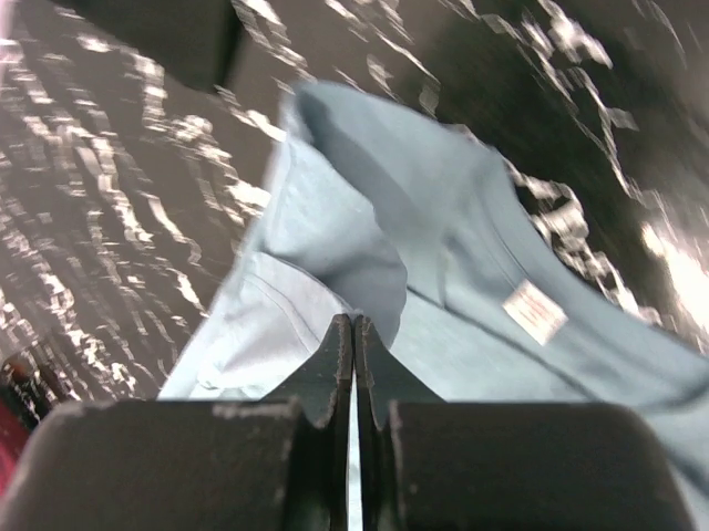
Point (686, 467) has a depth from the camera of 22.0 cm.
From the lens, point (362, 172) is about 26.8 cm away.
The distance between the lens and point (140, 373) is 47.8 cm.
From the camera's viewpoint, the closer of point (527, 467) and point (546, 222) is point (527, 467).
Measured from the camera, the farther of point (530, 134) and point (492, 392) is point (492, 392).
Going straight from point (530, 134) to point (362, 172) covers 9.8 cm.
